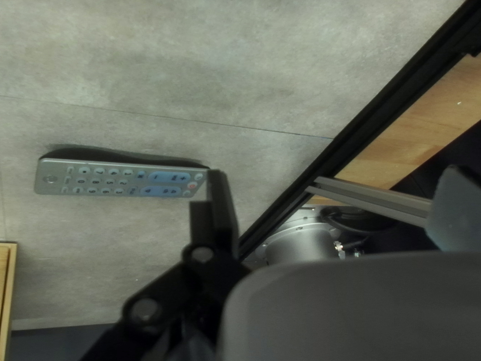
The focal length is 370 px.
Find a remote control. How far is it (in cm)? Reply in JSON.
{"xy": [83, 171], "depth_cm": 30.5}
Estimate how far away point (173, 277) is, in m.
0.11
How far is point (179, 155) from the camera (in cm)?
35.2
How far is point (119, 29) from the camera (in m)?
0.23
